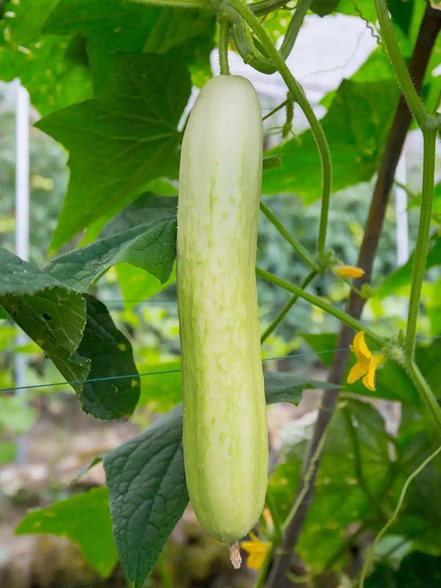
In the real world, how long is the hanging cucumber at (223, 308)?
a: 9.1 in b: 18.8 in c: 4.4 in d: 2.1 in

a

